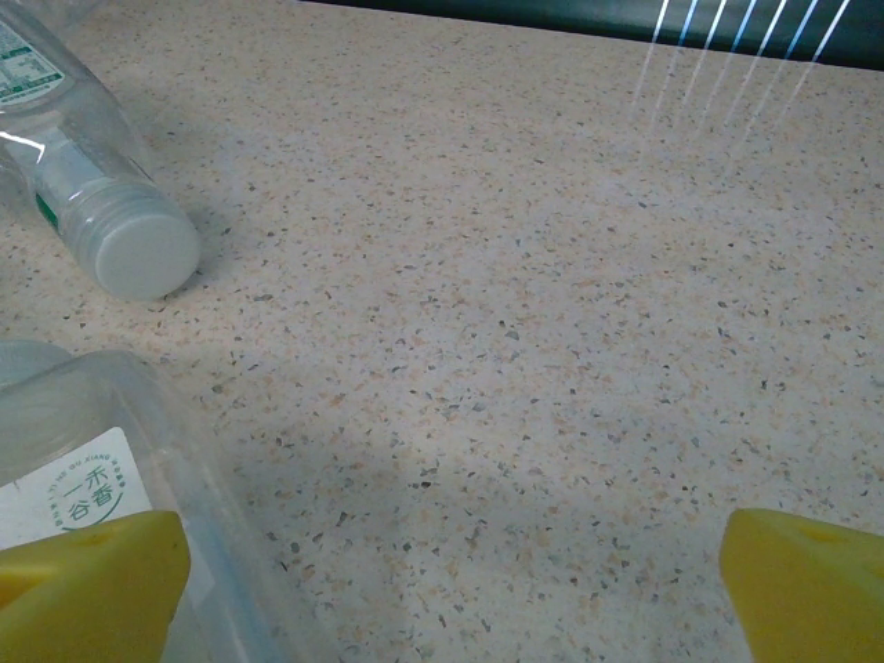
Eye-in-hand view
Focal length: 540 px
Taking the top-left corner as the origin, which would have the maximum y pixel coordinate, the grey-white cap near (97, 221) or the green-printed white label near (97, 463)? -> the green-printed white label
If I add a logo on one half, which half makes it overlap the green-printed white label near (97, 463), right or left? -> left
If I nudge the grey-white cap near (97, 221) horizontally to increase its separation from the gripper, does it move left or right? -> left
Turn the image upside down: which of the grey-white cap near (97, 221) or the green-printed white label near (97, 463) would now appear lower? -> the grey-white cap
Should a rope on the green-printed white label near (97, 463) be pulled leftwards to centre it in the frame? -> no
